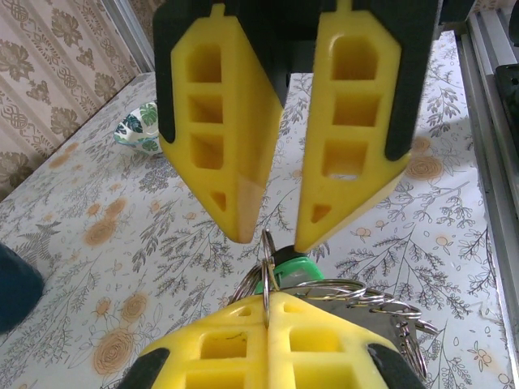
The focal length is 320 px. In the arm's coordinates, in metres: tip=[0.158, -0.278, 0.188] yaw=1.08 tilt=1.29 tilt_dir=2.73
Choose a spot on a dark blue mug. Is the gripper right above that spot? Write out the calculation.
Dark blue mug: pixel (20, 279)
Where the gripper would land: below the picture
Gap right in the picture ≈ -0.311 m
Gap up in the picture ≈ 0.140 m
Picture right, in the arm's axes = (cos(yaw), sin(yaw)) = (cos(1.08), sin(1.08)) = (0.471, 0.882)
Picture up, in the arm's axes = (-sin(yaw), cos(yaw)) = (-0.882, 0.471)
Move = gap right × picture right + gap up × picture up = -0.311 × (0.471, 0.882) + 0.140 × (-0.882, 0.471) = (-0.270, -0.208) m
New position = tip + move = (0.158, -0.278) + (-0.270, -0.208) = (-0.112, -0.486) m
Length of the move = √((-0.270)² + (-0.208)²) = 0.341 m
Lined up (within 0.02 m)? 0.341 ≥ 0.02, so no
